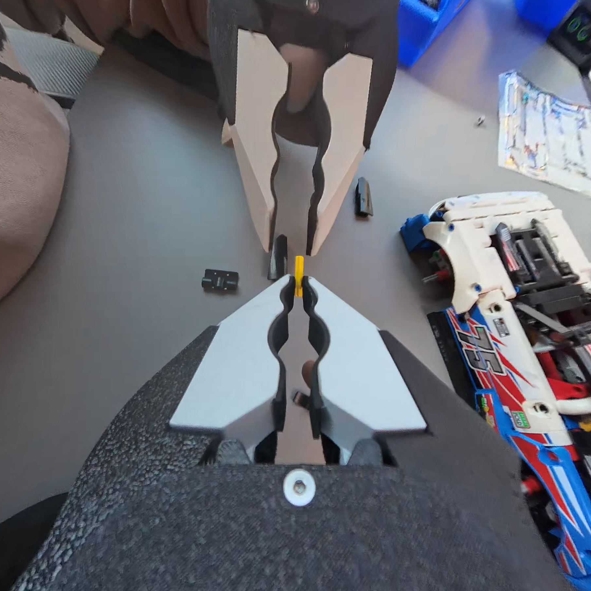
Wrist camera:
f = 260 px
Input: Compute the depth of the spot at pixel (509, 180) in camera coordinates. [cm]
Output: The camera is 28.3 cm from the spot at pixel (509, 180).
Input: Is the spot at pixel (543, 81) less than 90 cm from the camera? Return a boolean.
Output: True
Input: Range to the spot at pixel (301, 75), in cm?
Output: Around 15.8 cm.
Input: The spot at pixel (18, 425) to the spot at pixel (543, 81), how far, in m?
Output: 0.644 m
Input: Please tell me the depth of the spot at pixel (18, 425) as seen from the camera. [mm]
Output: 151 mm.
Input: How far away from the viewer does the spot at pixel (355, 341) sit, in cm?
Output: 8.9 cm, roughly.
